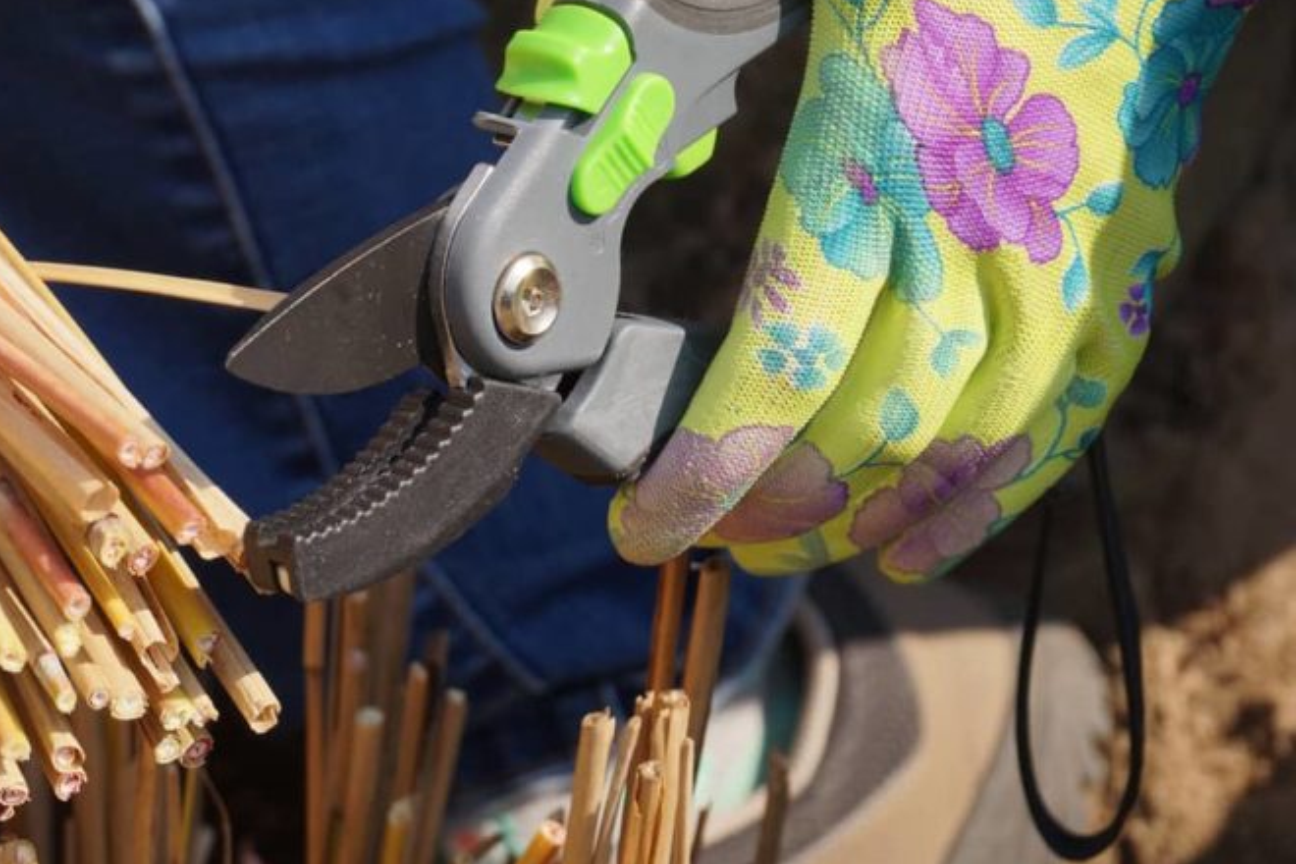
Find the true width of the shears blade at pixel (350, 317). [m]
~0.024 meters
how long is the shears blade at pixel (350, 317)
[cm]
~4.9 centimeters
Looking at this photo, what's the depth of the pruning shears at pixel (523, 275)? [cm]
~58.9 centimeters
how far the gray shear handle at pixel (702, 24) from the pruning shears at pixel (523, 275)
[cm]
~6.6 centimeters
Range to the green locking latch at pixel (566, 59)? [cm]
~59.4 centimeters
